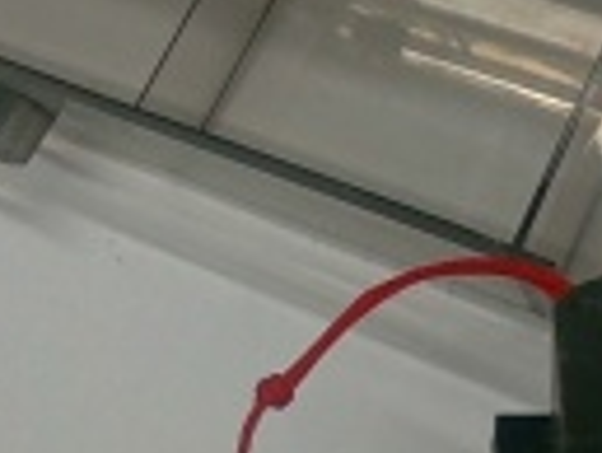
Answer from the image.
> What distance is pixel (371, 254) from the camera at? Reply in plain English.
From the lens, pixel (371, 254) is about 6.7 inches away.
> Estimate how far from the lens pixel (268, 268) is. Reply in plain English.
In this image, the depth of pixel (268, 268) is roughly 7.1 inches.
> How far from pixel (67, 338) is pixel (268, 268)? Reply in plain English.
Taking depth into account, pixel (268, 268) and pixel (67, 338) are 1.5 inches apart.
